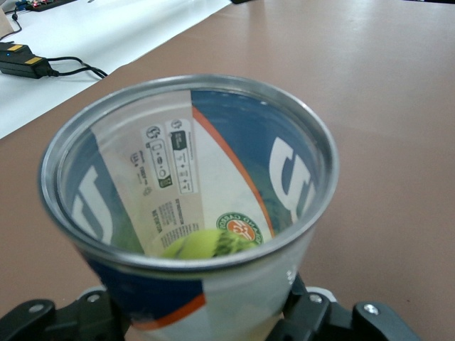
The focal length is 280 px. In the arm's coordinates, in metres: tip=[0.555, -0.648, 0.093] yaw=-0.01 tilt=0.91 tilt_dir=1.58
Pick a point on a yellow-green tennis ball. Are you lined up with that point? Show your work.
Yellow-green tennis ball: pixel (202, 245)
Where the gripper would land if it went straight down: (221, 327)
Error right in the picture ≈ -0.008 m
Error up in the picture ≈ 0.024 m
Picture right, in the arm's axes = (cos(yaw), sin(yaw)) = (cos(-0.01), sin(-0.01)) = (1.000, -0.010)
Picture up, in the arm's axes = (-sin(yaw), cos(yaw)) = (0.010, 1.000)
Move = error right × picture right + error up × picture up = -0.008 × (1.000, -0.010) + 0.024 × (0.010, 1.000) = (-0.008, 0.024) m
Target = tip + move = (0.555, -0.648) + (-0.008, 0.024) = (0.547, -0.624) m
Length of the move = √((-0.008)² + 0.024²) = 0.025 m
Lined up (within 0.02 m)? 0.025 ≥ 0.02, so no
